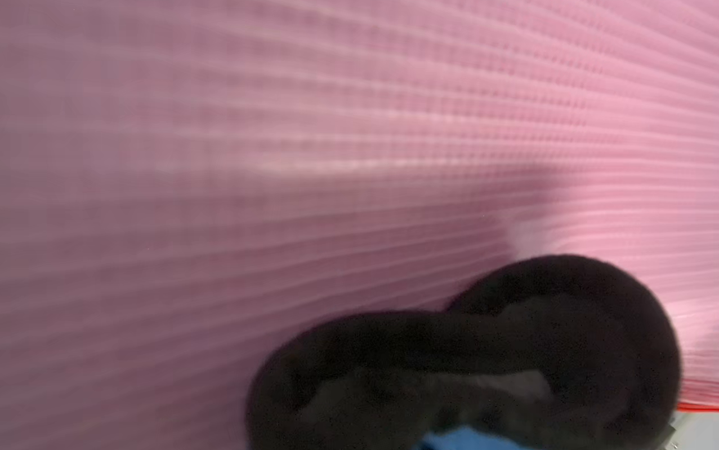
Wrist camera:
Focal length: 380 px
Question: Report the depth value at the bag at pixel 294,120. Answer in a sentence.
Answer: In camera coordinates, the bag at pixel 294,120 has a depth of 5.0 centimeters.

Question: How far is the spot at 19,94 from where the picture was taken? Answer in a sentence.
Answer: The camera sees the spot at 19,94 at a depth of 4.4 centimeters.

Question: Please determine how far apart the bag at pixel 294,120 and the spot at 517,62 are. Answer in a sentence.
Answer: A straight line from the bag at pixel 294,120 to the spot at 517,62 would be 3.5 centimeters long.

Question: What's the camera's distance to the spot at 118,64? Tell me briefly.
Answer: The depth at the spot at 118,64 is 4.5 centimeters.

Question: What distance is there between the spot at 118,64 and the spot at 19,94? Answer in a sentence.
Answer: The spot at 118,64 and the spot at 19,94 are 0.9 centimeters apart.

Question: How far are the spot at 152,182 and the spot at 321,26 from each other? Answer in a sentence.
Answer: Measured point to point, the spot at 152,182 and the spot at 321,26 are 2.6 centimeters apart.

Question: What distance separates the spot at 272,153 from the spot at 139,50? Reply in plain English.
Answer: Straight-line distance, the spot at 272,153 to the spot at 139,50: 1.6 centimeters.

